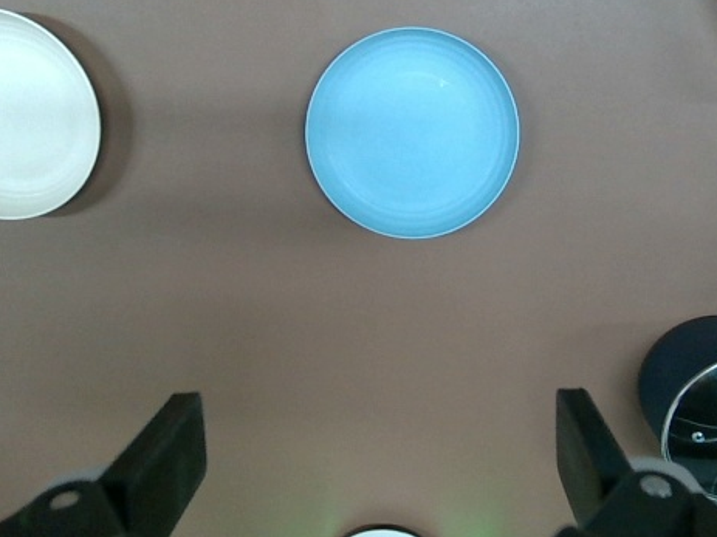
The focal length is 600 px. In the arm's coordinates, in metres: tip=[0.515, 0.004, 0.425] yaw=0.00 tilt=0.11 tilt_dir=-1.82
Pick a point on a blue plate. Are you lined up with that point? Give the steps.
Blue plate: at (412, 115)
Spot straight below the gripper: (418, 144)
Error right in the picture ~ -0.005 m
Error up in the picture ~ 0.027 m
Picture right, in the arm's axes = (cos(yaw), sin(yaw)) = (cos(0.00), sin(0.00)) = (1.000, 0.000)
Picture up, in the arm's axes = (-sin(yaw), cos(yaw)) = (0.000, 1.000)
Move = error right * picture right + error up * picture up = -0.005 * (1.000, 0.000) + 0.027 * (0.000, 1.000) = (-0.005, 0.027) m
Target = tip + move = (0.515, 0.004) + (-0.005, 0.027) = (0.510, 0.031) m
Length of the move = sqrt((-0.005)**2 + 0.027**2) = 0.027 m
Lined up (within 0.02 m)? 0.027 >= 0.02, so no
